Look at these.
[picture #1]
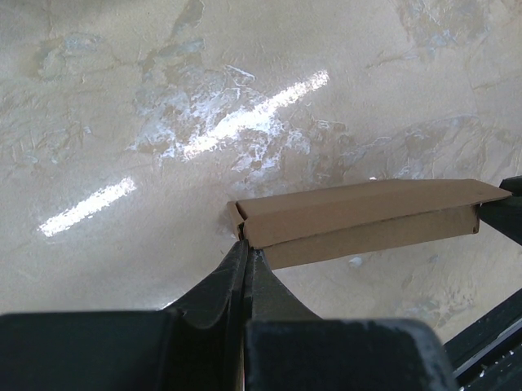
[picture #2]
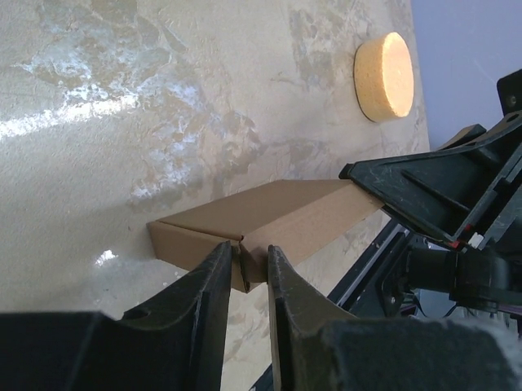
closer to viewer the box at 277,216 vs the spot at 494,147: the box at 277,216
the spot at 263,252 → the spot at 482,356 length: 0.121 meters
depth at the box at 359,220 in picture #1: 0.147 meters
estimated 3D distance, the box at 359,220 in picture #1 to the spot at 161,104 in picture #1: 0.158 meters
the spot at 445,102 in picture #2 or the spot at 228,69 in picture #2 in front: the spot at 228,69 in picture #2
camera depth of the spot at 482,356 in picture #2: 0.031 meters
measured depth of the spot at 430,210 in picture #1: 0.149 meters
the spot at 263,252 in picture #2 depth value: 0.150 meters
